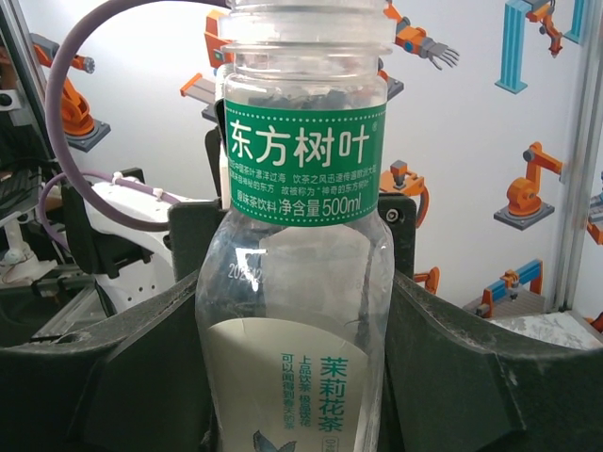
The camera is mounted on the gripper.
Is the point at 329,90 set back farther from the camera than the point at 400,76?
No.

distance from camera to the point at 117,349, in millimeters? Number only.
67

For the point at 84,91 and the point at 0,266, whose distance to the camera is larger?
point at 0,266

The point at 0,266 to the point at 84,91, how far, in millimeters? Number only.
842

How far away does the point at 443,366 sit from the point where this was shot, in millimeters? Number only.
80

